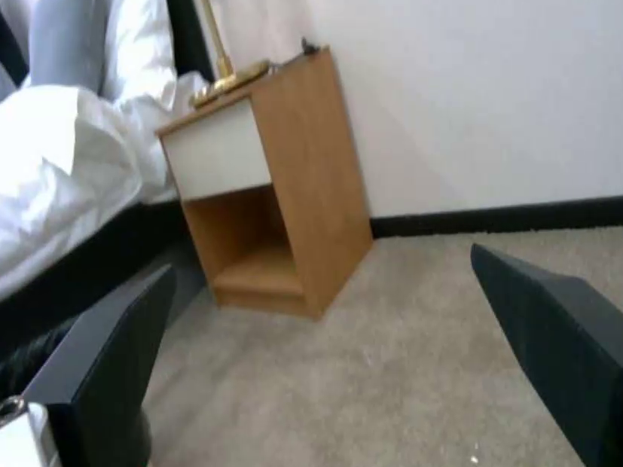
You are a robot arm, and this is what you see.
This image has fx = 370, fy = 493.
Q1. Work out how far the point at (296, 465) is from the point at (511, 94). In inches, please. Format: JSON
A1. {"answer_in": 27.3}

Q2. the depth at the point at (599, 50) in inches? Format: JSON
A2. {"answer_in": 26.9}

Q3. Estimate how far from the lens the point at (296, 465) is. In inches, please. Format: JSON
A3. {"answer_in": 23.8}

